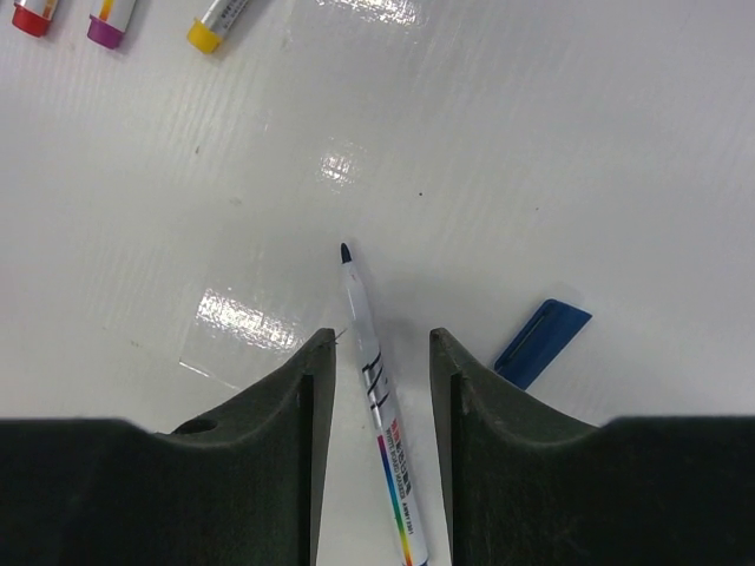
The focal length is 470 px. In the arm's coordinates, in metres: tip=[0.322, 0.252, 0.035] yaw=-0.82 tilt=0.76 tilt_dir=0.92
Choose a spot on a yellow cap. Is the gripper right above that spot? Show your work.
Yellow cap: at (205, 40)
Going straight down, the gripper lands at: (391, 323)
Error right in the picture ~ -0.063 m
Error up in the picture ~ 0.098 m
Picture right, in the arm's axes = (cos(yaw), sin(yaw)) = (cos(-0.82), sin(-0.82)) = (0.682, -0.731)
Picture up, in the arm's axes = (-sin(yaw), cos(yaw)) = (0.731, 0.682)
Move = error right * picture right + error up * picture up = -0.063 * (0.682, -0.731) + 0.098 * (0.731, 0.682) = (0.029, 0.113) m
Goal = tip + move = (0.322, 0.252) + (0.029, 0.113) = (0.351, 0.365) m
Length of the move = sqrt(0.029**2 + 0.113**2) = 0.117 m
Lined up (within 0.02 m)? 0.117 >= 0.02, so no
